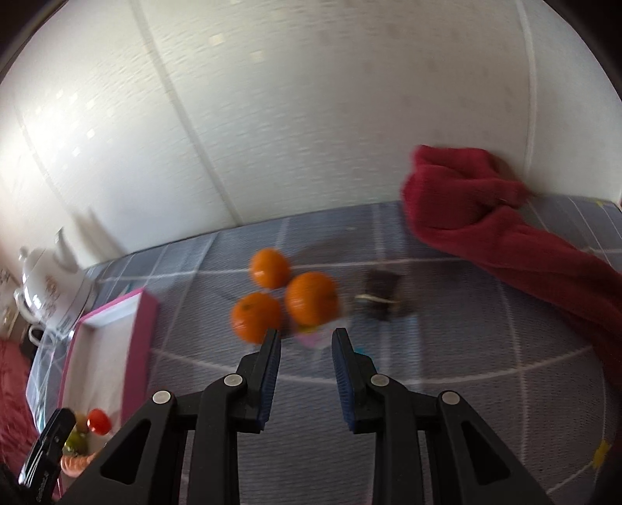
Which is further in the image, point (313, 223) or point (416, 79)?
point (313, 223)

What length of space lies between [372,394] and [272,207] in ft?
0.853

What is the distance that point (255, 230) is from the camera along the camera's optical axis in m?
0.291

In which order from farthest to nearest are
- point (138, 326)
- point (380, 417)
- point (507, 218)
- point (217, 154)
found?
1. point (217, 154)
2. point (138, 326)
3. point (507, 218)
4. point (380, 417)

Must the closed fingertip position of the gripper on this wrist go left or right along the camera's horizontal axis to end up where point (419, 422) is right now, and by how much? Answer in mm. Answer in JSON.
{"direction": "right", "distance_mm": 37}

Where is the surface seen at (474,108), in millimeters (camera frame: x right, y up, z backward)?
(172, 167, -155)

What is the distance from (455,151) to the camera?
180 millimetres

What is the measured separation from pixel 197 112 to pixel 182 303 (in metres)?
0.214

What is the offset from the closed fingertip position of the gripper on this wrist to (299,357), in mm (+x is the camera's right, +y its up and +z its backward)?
(-6, -28, -40)

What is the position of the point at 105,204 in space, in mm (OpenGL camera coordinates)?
(-354, 119, -299)

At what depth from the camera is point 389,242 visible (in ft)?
0.713

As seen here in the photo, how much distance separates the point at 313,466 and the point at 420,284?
0.157 meters

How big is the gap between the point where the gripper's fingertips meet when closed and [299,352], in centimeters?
4.9

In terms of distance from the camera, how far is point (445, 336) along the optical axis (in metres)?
0.145

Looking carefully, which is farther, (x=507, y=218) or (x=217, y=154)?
(x=217, y=154)

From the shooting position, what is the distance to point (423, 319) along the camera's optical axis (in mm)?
159

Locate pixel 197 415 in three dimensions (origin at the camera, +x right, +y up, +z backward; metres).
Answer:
(-0.037, -0.049, -0.065)

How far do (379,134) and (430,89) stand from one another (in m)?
0.076

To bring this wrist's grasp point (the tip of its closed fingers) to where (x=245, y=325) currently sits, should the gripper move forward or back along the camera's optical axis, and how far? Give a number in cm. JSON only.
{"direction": "forward", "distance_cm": 4.0}

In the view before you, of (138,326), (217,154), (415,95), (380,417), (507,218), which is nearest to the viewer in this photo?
(380,417)

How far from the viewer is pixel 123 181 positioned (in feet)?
0.872

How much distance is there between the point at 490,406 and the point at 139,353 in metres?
0.304

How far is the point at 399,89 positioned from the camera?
0.163 meters

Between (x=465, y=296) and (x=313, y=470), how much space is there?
168mm

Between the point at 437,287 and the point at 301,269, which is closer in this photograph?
the point at 437,287

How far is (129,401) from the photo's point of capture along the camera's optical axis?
14.8 centimetres

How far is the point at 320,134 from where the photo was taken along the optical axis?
214 mm
